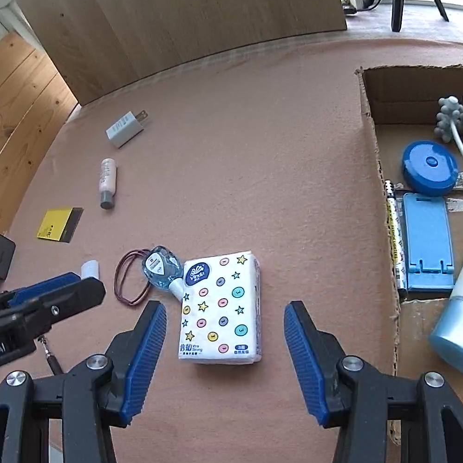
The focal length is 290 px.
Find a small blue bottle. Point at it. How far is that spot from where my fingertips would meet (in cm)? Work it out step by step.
Where the fingertips would meet: pixel (226, 311), depth ~ 12.9 cm
Small blue bottle: pixel (161, 266), depth ~ 22.5 cm
Forward = object depth - fingertip depth = 22.5 - 12.9 = 9.6 cm
Right of the fingertips ~ -5.1 cm
Down from the fingertips ~ -0.9 cm
Total distance = sqrt(forward**2 + right**2 + down**2) = sqrt(9.6**2 + (-5.1)**2 + (-0.9)**2) = 10.9 cm
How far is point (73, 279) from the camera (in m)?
0.168
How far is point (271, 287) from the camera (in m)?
0.203
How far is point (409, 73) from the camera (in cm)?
17.3
